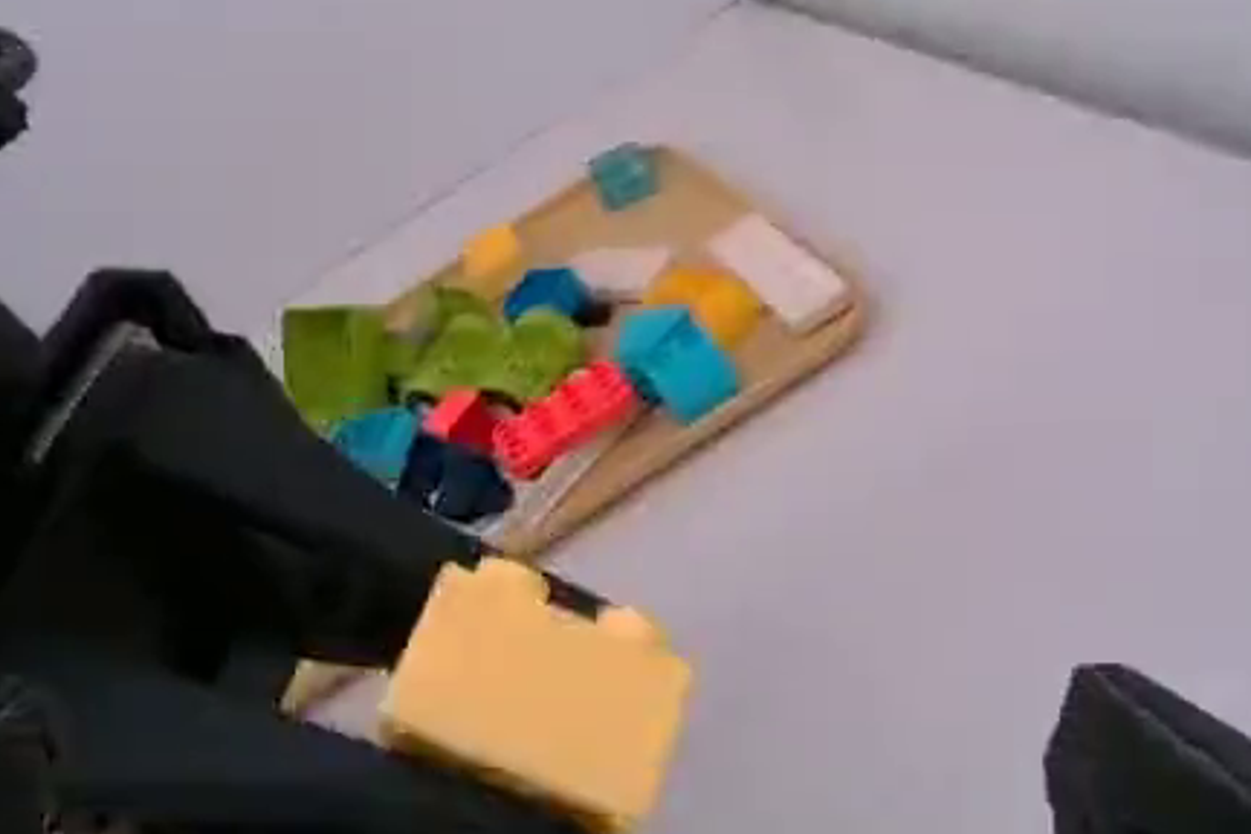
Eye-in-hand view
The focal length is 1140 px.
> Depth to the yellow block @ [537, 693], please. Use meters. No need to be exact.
approximately 0.13 m
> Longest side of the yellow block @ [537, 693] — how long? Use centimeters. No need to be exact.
approximately 3 cm
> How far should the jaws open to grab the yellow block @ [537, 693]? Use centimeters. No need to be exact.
approximately 2 cm
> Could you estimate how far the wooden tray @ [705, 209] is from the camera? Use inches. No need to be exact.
approximately 25 in
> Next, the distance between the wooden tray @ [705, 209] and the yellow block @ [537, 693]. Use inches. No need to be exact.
approximately 21 in
